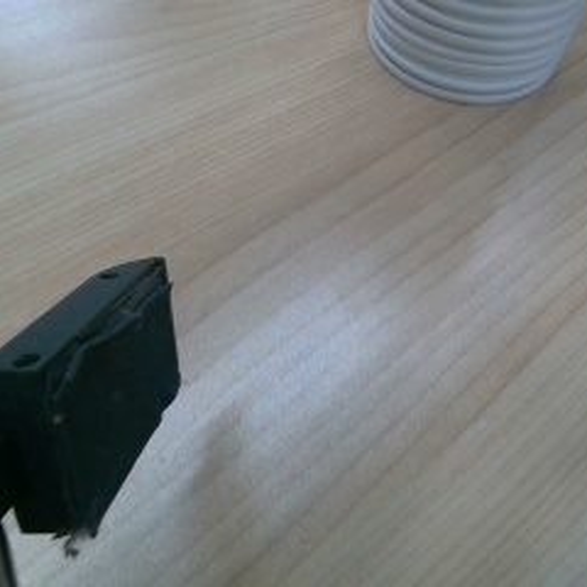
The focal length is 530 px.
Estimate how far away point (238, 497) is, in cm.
11.7
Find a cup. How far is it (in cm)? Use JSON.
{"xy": [468, 50], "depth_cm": 16.6}
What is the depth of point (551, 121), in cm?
18.2
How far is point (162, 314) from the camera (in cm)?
9.3
